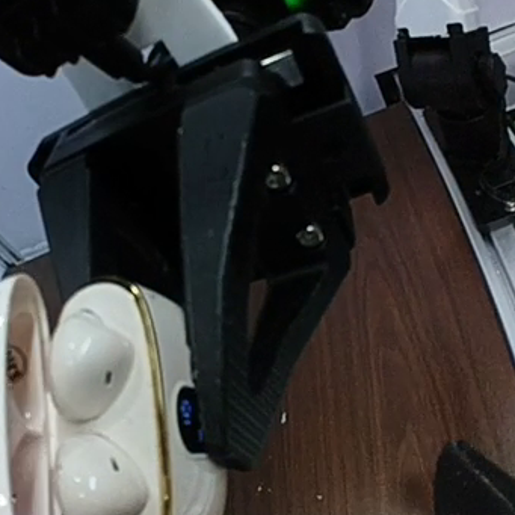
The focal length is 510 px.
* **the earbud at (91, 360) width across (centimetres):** 1.3
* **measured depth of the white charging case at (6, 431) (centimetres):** 6.6
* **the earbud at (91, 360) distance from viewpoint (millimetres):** 74
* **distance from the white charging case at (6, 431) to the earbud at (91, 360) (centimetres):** 1.7
